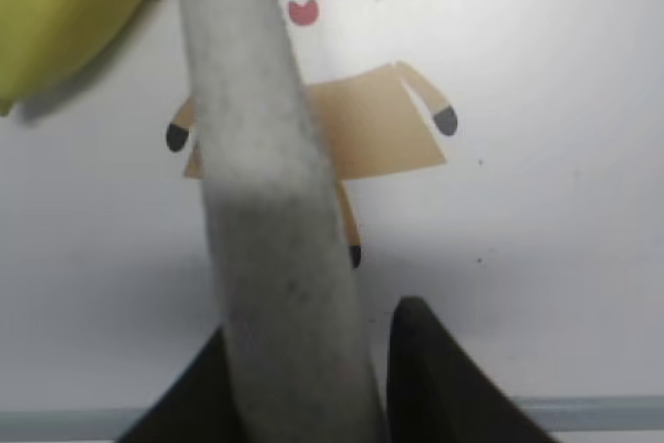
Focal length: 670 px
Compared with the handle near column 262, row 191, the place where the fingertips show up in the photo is lower.
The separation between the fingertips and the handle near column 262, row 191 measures 48 millimetres.
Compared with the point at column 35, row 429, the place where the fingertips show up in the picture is higher.
